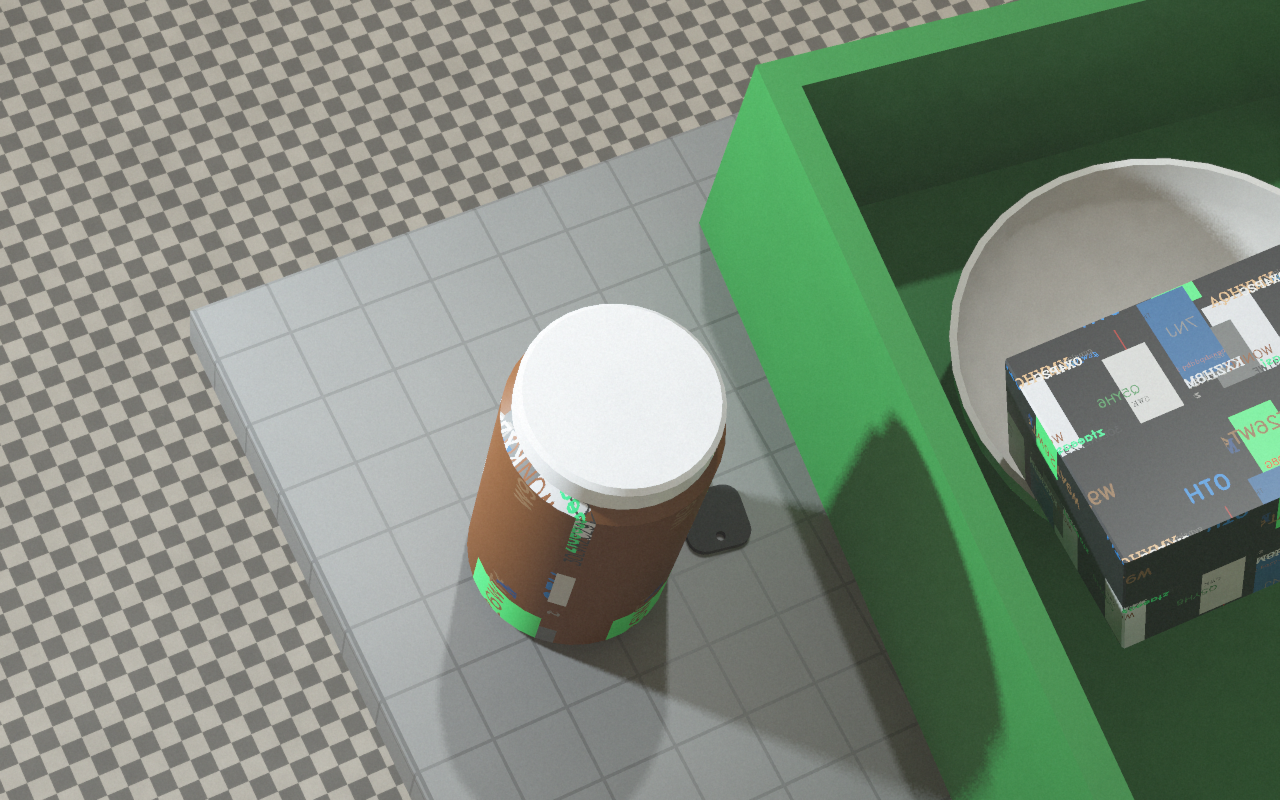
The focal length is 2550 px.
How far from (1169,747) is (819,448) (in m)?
0.18

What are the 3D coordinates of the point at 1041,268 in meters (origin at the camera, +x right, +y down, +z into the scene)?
(0.165, -0.054, 1.049)

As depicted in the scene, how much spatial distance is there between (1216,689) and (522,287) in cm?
32.1

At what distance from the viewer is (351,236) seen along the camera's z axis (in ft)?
6.71

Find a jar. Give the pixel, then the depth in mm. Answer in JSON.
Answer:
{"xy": [595, 472], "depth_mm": 852}

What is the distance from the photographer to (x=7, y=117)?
2044 mm

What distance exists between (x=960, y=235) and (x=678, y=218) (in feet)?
0.40

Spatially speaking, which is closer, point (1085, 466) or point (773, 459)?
point (1085, 466)

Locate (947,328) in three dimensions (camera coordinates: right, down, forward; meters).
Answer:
(0.128, -0.030, 1.060)

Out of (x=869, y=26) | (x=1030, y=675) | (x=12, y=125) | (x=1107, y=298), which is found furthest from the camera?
(x=869, y=26)

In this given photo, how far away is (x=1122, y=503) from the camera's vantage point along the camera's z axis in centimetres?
88.1

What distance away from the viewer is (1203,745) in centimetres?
99.6

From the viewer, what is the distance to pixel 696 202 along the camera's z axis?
1071mm

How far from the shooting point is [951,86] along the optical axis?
39.68 inches

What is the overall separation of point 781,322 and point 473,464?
13.4 cm

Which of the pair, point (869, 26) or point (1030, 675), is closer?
point (1030, 675)

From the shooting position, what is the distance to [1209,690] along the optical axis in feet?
3.30

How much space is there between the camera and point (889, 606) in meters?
0.98
